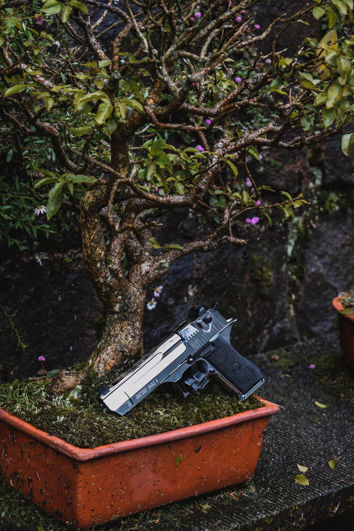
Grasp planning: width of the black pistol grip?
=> Edge to edge, the black pistol grip spans 0.06m.
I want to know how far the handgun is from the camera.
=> The distance between the camera and the handgun comes out to 1.34m.
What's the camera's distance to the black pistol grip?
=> The distance between the lens and the black pistol grip is 1.38m.
